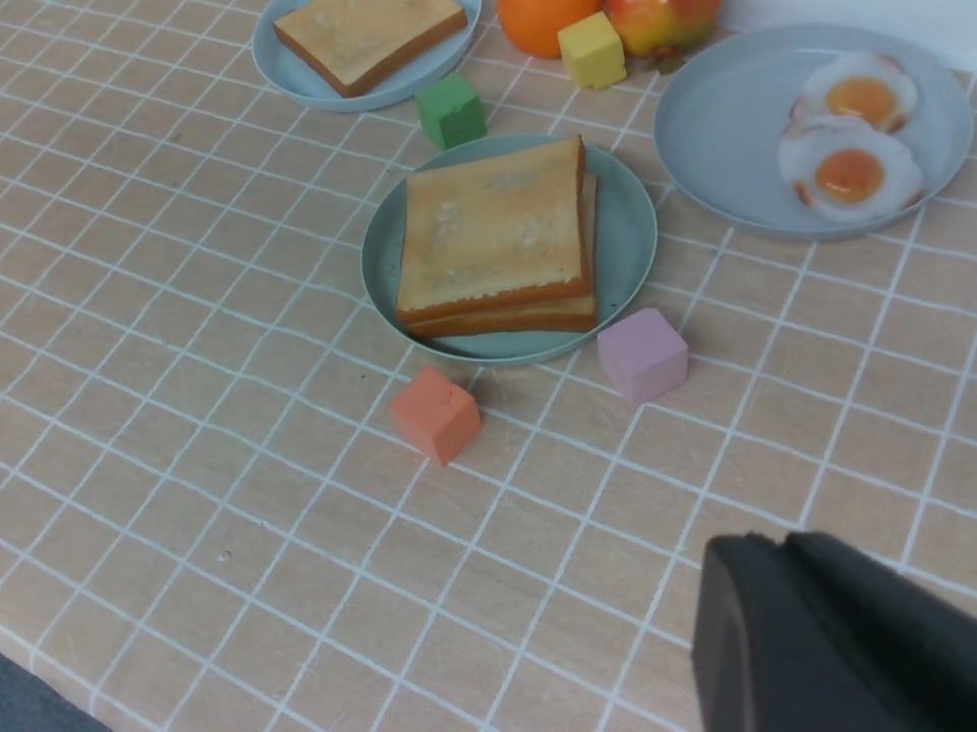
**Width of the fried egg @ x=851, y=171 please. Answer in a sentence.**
I'd put it at 8.9 centimetres.

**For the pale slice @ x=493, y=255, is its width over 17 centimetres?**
nope

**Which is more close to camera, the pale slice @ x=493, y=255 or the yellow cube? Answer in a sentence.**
The pale slice is closest.

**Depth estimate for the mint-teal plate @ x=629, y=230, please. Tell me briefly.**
Roughly 58.3 centimetres.

